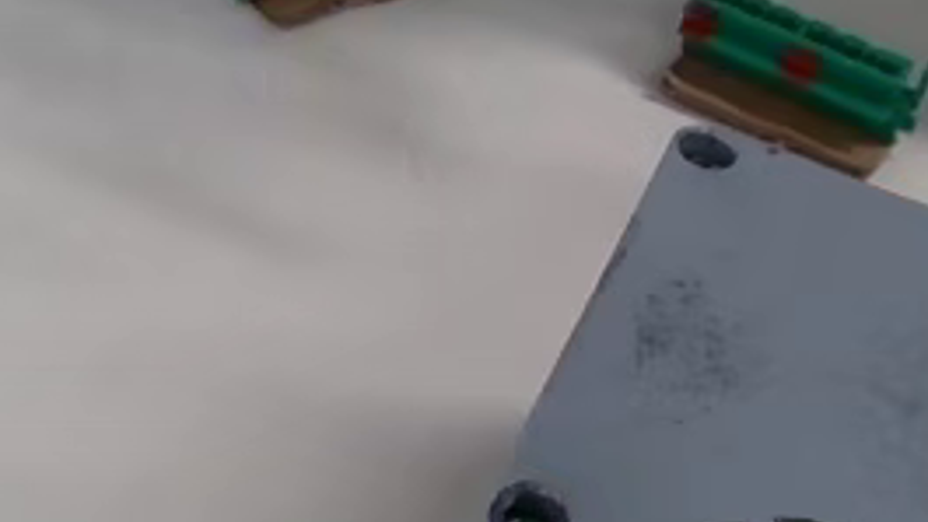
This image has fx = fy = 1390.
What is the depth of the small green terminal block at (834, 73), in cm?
26.1
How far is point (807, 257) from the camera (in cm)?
17.2
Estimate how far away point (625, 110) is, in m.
0.27
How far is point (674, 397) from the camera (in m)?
0.15
